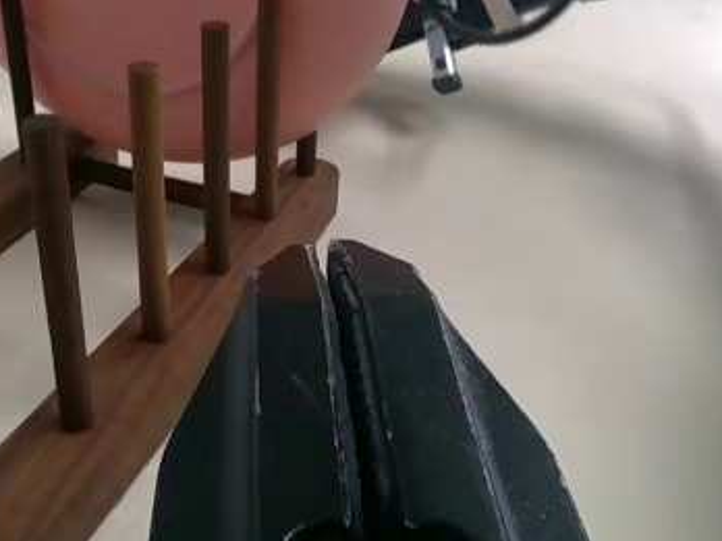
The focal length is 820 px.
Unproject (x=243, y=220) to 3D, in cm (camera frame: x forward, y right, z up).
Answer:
(27.9, -4.0, 1.7)

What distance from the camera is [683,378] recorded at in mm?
262

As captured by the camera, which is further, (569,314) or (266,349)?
(569,314)

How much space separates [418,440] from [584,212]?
29.1 cm

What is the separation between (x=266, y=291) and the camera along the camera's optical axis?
0.083 meters

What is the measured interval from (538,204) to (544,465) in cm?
28.3

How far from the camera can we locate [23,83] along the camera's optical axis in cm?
28.6

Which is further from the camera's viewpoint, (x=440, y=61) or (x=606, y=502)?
(x=440, y=61)

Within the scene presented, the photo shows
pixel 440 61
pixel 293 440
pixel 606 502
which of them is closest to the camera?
pixel 293 440

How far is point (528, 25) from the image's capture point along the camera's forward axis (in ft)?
1.286

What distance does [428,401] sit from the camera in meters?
0.071

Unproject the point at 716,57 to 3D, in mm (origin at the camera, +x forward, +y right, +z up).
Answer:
(520, 215, 131)

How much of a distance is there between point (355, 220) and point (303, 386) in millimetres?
251

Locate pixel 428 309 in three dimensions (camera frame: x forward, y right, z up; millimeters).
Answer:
(81, 6, -4)

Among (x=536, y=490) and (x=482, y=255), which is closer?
(x=536, y=490)

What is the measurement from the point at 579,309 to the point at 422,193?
0.283 feet

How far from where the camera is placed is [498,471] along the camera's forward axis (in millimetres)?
68

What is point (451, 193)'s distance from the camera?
34.5 centimetres

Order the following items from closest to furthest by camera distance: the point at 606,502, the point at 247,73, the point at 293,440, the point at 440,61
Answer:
the point at 293,440 < the point at 606,502 < the point at 247,73 < the point at 440,61

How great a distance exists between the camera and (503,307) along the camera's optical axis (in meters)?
0.283

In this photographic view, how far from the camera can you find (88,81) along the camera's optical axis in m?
0.288

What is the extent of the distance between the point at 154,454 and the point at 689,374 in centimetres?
16.0
